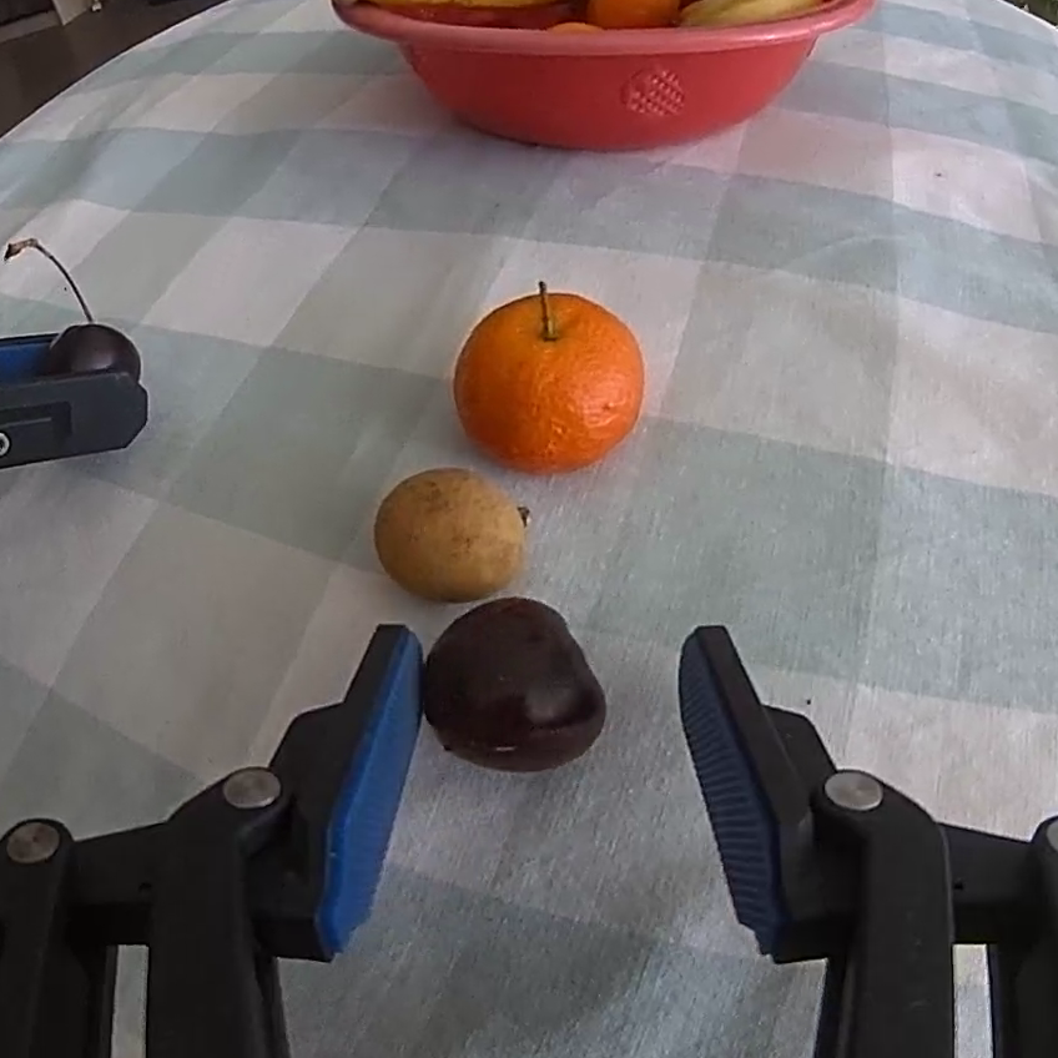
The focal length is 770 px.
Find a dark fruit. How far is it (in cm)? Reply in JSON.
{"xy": [515, 686], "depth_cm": 10.3}
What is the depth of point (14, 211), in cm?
27.0
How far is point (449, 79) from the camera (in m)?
0.21
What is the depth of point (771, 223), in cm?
20.6
